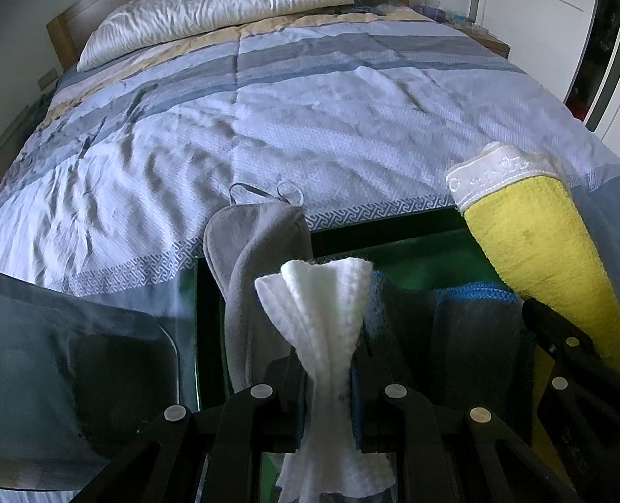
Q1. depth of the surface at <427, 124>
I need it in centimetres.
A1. About 29.0 centimetres

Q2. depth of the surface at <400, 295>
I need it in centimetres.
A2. About 14.9 centimetres

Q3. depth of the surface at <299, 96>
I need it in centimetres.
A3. About 35.5 centimetres

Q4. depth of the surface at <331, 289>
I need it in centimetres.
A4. About 10.3 centimetres

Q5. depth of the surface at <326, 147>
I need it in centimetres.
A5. About 27.6 centimetres

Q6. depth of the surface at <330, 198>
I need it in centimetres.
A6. About 23.7 centimetres

